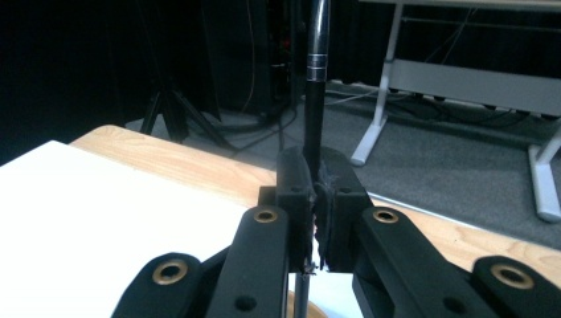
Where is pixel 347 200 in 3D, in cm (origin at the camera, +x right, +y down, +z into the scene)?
(1.8, 1.1, 7.7)

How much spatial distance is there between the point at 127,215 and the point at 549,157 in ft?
5.482

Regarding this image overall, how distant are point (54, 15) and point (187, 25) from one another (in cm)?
51.8

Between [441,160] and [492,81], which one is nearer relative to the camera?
[492,81]

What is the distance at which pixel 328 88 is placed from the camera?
2.123m

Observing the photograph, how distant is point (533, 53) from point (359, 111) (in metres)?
0.854

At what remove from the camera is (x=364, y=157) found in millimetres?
1402

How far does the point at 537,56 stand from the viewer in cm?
126.4

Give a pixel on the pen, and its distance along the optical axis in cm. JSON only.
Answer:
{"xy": [315, 93], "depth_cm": 9.3}

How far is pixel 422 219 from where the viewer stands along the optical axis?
35.5 cm

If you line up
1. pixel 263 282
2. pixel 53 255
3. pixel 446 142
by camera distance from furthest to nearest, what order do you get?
pixel 446 142
pixel 53 255
pixel 263 282

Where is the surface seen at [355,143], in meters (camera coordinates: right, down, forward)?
(0.410, -0.087, 1.555)

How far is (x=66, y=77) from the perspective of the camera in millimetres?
1073

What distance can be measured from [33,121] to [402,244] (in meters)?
1.310

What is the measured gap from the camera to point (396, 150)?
1.498 meters

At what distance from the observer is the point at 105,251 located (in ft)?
1.022

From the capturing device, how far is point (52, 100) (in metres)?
1.044

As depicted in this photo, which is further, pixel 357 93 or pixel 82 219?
pixel 357 93
